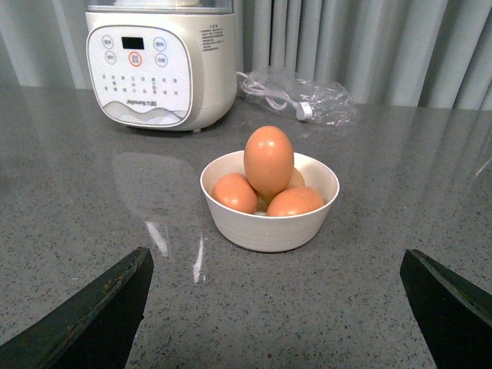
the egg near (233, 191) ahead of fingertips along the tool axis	0.149 m
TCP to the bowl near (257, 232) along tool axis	0.107 m
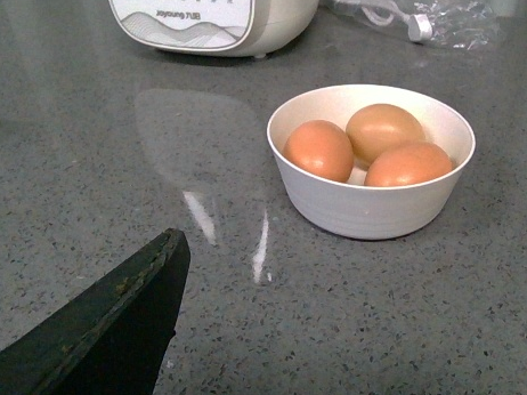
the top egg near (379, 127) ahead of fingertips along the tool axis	0.170 m
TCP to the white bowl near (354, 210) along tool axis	0.104 m
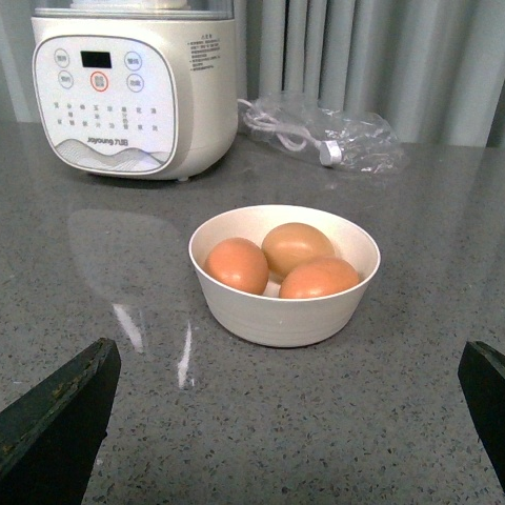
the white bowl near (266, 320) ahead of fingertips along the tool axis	0.105 m
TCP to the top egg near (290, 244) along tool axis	0.171 m
